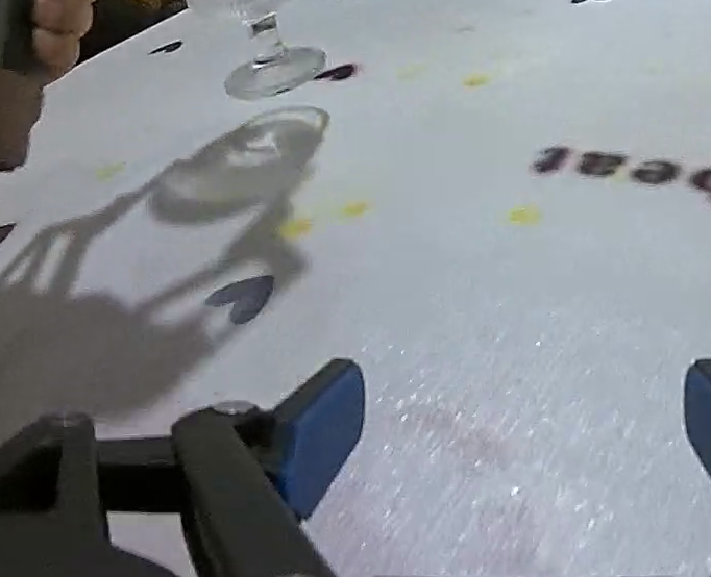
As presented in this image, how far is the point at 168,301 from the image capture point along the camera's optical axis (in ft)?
0.978

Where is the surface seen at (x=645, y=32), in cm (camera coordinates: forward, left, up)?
(41.7, -16.9, 15.1)

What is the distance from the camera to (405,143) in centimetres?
36.2

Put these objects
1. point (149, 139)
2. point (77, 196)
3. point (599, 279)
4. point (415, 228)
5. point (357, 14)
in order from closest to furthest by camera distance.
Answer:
1. point (599, 279)
2. point (415, 228)
3. point (77, 196)
4. point (149, 139)
5. point (357, 14)

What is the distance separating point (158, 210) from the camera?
1.193ft

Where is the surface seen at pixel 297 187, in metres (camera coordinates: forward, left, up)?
(0.351, 0.027, 0.045)

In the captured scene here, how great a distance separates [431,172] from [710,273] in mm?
139

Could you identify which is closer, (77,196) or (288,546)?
(288,546)

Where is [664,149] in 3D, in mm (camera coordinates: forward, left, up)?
(305, -130, 58)

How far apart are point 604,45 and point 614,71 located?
41 millimetres

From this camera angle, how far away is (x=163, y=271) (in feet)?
1.041

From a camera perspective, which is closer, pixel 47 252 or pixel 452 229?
pixel 452 229

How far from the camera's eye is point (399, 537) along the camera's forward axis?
0.612ft

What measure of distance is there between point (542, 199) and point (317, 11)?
1.178 feet

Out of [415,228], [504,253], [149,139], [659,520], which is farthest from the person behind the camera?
[149,139]

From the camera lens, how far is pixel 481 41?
1.504 ft

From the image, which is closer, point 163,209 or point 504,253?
point 504,253

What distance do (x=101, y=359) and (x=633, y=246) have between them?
0.643 ft

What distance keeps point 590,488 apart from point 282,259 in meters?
0.160

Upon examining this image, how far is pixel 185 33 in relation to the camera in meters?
0.629

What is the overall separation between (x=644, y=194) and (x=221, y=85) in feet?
1.011

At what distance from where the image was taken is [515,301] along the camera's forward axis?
249mm

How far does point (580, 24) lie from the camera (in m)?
0.448
